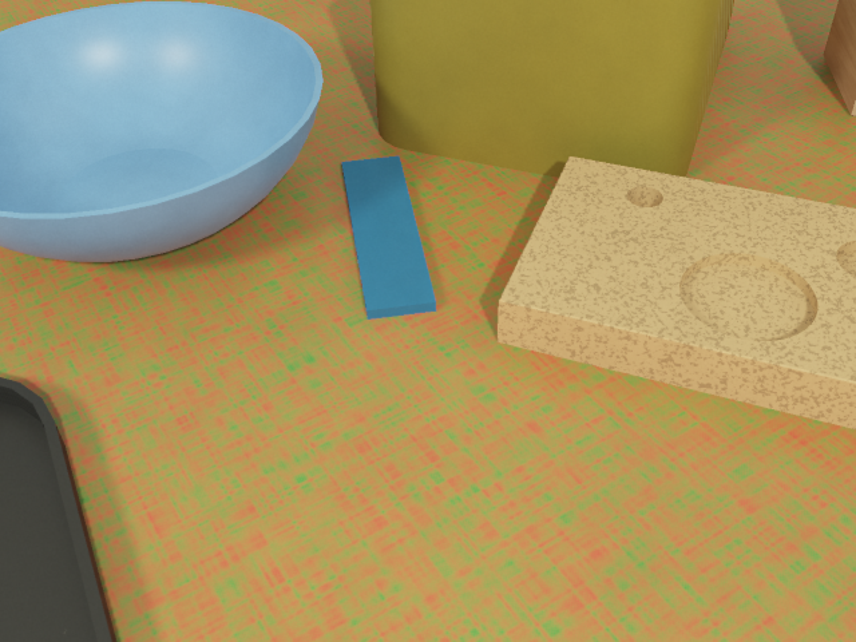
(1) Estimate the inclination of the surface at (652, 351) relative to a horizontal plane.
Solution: 90°
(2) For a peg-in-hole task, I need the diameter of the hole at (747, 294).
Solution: 49 mm
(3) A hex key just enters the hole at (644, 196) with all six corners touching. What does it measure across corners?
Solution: 15 mm
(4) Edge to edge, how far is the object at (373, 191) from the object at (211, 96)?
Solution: 28 mm
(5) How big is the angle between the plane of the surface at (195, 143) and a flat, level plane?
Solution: 9°
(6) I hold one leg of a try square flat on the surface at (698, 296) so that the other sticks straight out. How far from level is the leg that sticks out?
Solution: 90°
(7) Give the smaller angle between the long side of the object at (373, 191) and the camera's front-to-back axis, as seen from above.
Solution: 8°
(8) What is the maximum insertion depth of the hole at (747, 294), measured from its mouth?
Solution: 5 mm
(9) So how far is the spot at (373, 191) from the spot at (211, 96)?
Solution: 106 mm
